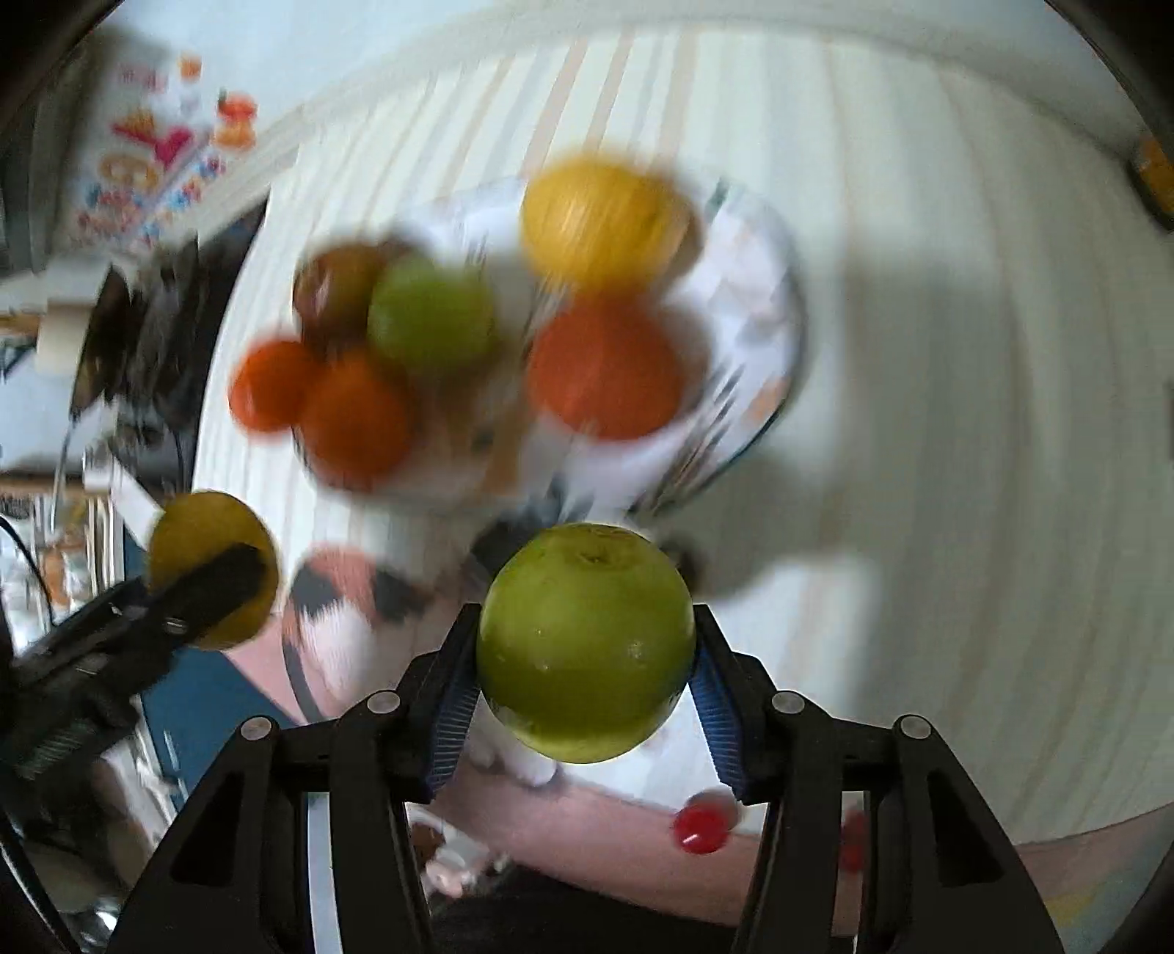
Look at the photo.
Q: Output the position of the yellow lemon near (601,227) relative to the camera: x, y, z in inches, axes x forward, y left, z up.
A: [5.2, -0.2, 3.6]
